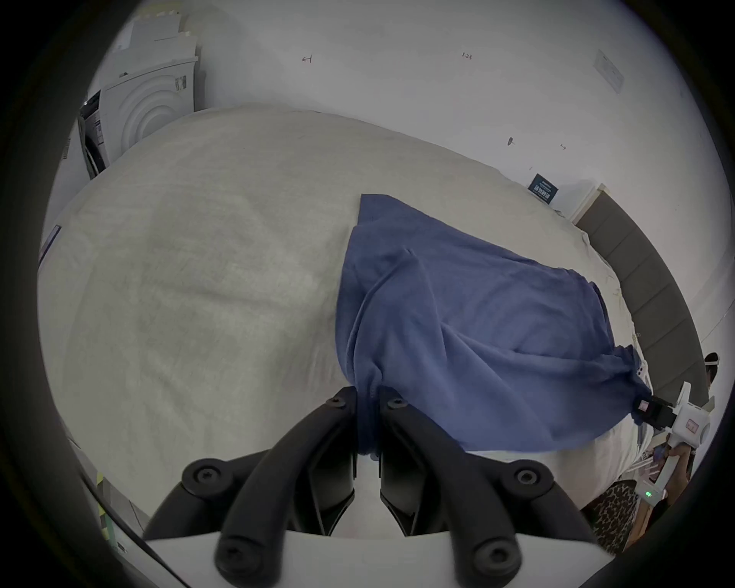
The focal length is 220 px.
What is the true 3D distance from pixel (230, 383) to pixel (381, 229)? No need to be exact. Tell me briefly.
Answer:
23 centimeters
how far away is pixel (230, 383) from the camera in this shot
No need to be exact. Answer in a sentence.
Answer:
That's 14 centimeters.
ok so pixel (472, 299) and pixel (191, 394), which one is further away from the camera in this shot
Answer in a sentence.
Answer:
It would be pixel (472, 299).
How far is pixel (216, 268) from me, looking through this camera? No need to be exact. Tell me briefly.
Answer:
19 centimeters, roughly.
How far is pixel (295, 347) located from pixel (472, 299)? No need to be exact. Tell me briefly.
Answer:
Straight line: 19 centimeters.
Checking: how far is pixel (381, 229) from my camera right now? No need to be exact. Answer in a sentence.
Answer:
I'd estimate 26 centimeters.
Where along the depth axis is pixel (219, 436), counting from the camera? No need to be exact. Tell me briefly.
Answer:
Maybe 11 centimeters.
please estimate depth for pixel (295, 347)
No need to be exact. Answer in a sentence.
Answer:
It's 17 centimeters away.
